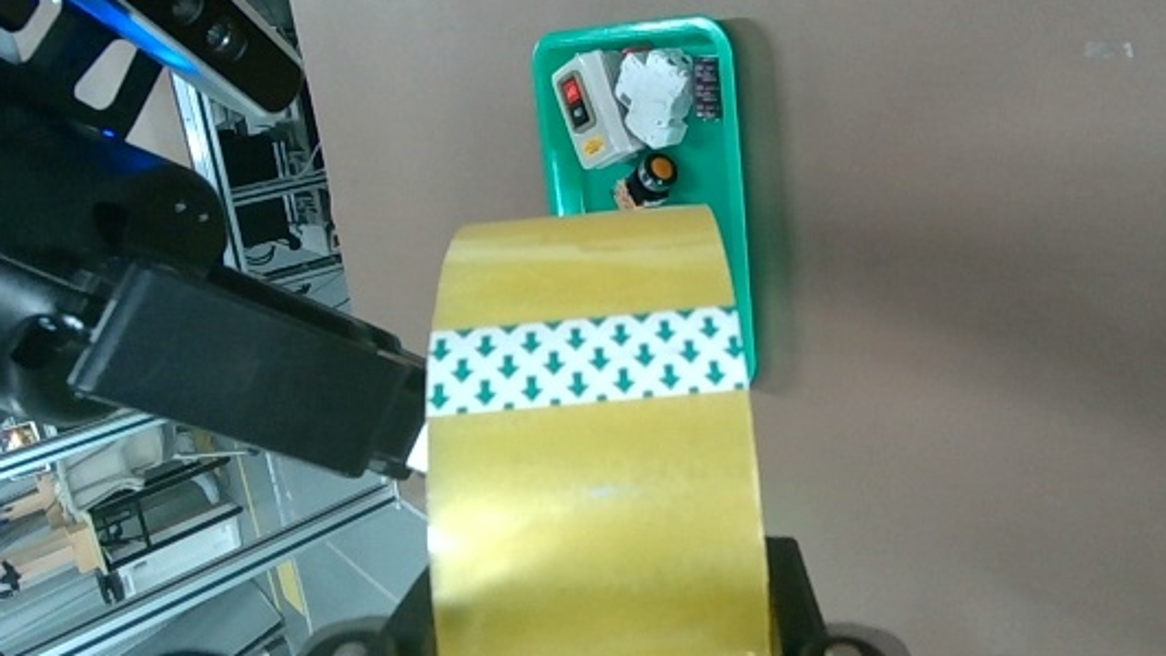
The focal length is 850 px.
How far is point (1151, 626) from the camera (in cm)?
59.6
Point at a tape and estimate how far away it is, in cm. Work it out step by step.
Position in the image: (599, 564)
Opposite edges: (429, 514), (757, 482)
Size in the image = √((757 − 429)² + (514 − 482)²) = 330 px
True size ≈ 5.0 cm
Depth = focal length × true size / size in the image = 850 × 5.0 / 330 = 12.9 cm
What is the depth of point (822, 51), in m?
0.66
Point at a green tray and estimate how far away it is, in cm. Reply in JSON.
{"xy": [711, 152], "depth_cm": 75.0}
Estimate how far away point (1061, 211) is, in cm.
56.5
